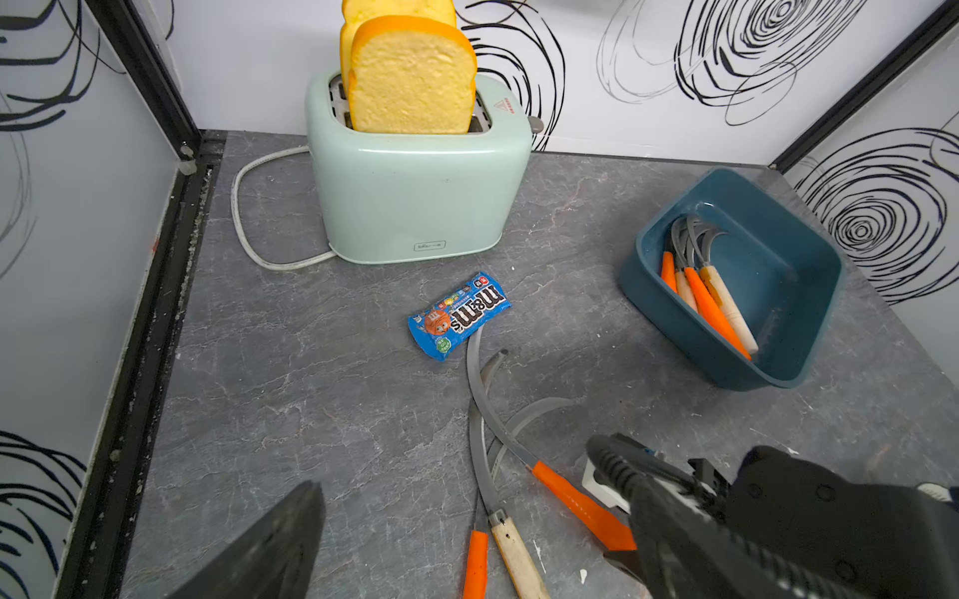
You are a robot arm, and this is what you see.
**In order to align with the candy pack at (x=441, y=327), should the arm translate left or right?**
My answer: left.

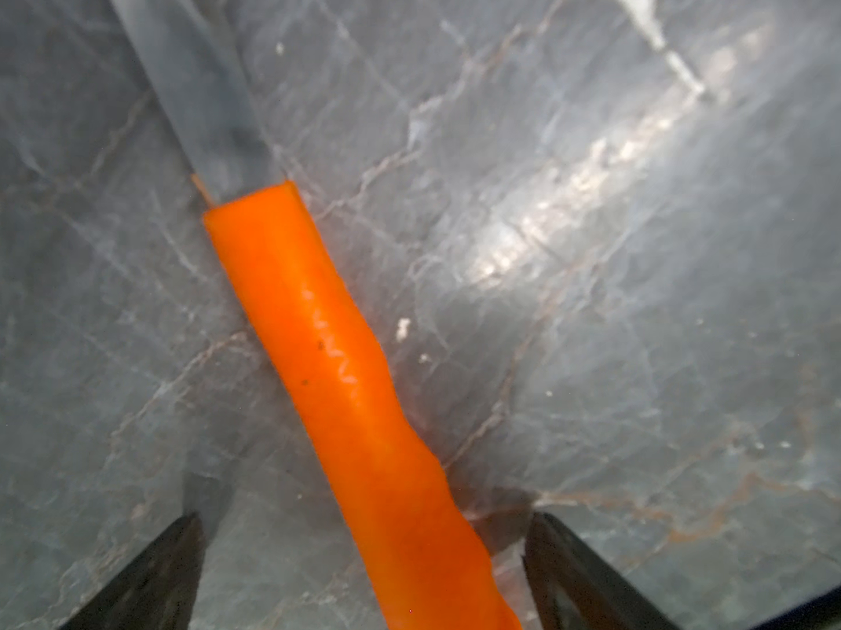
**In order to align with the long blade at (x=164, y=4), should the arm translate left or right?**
My answer: left.

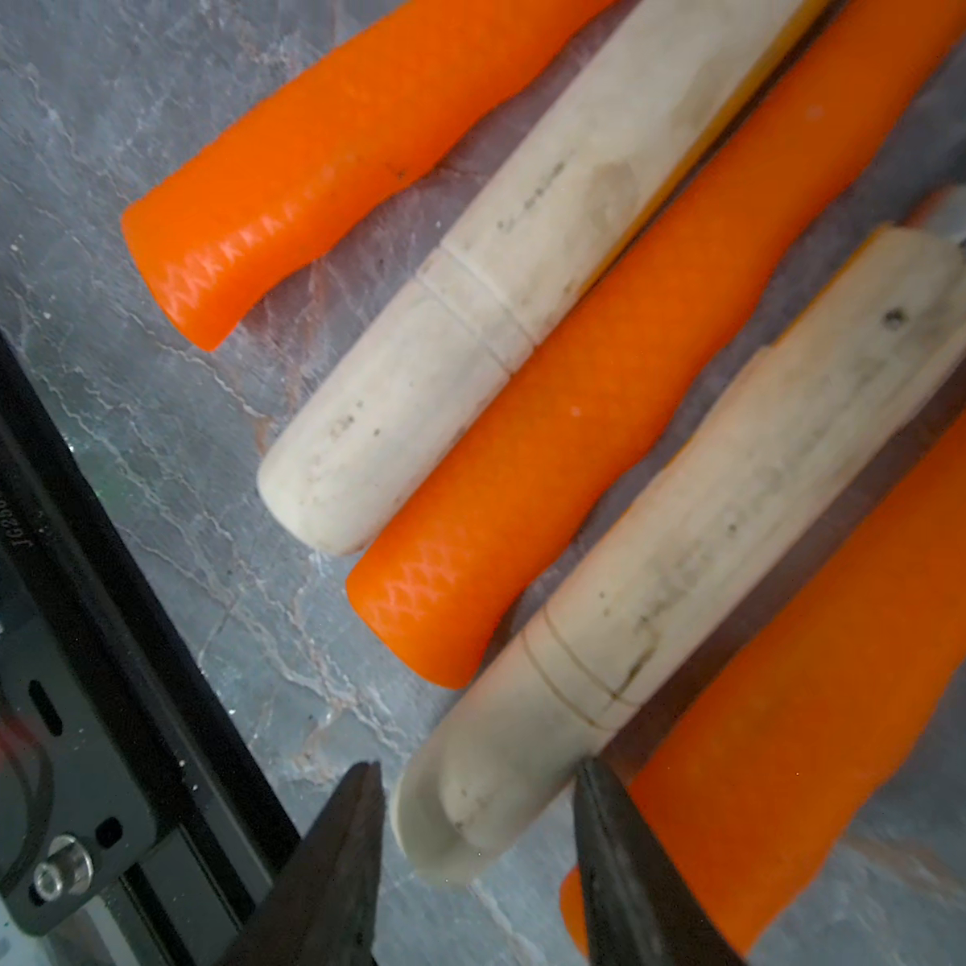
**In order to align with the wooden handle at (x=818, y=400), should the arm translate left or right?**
My answer: right.

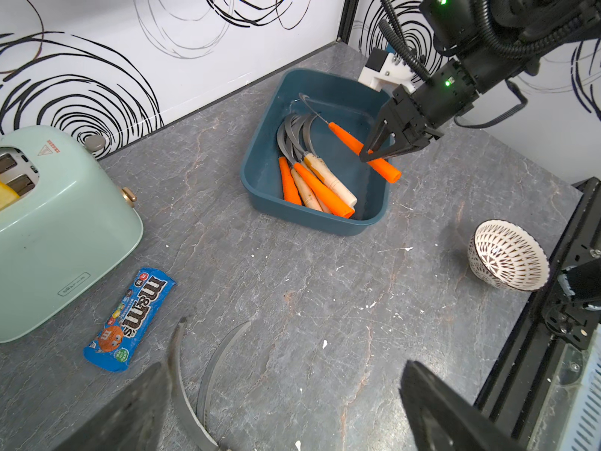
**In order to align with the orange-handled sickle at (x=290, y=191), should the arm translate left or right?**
My answer: right.

